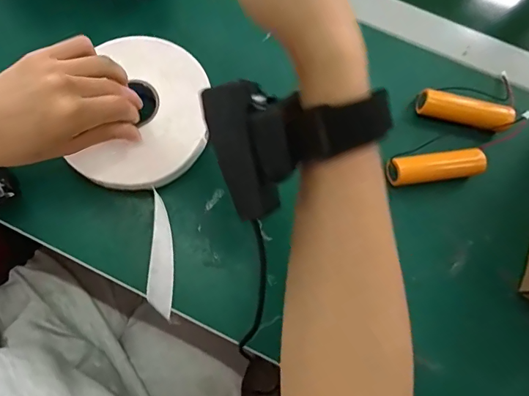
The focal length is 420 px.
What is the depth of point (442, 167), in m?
0.328
